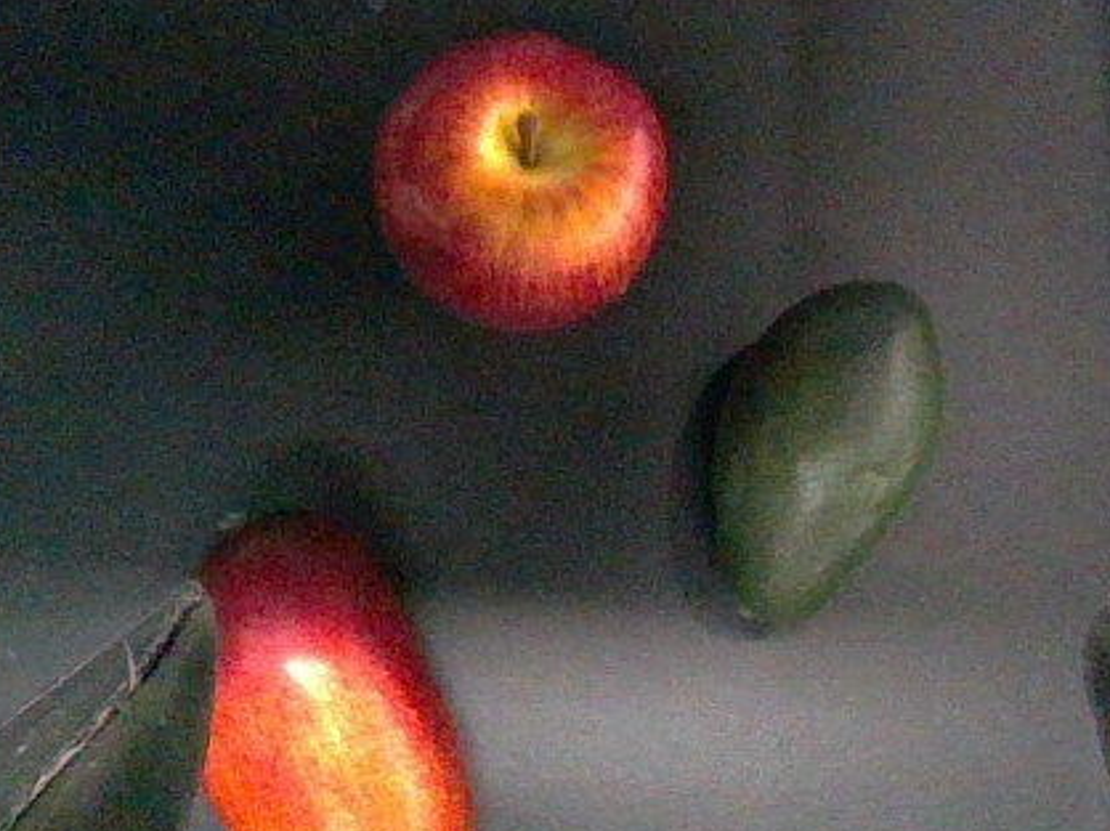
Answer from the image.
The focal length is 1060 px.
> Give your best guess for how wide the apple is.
82mm
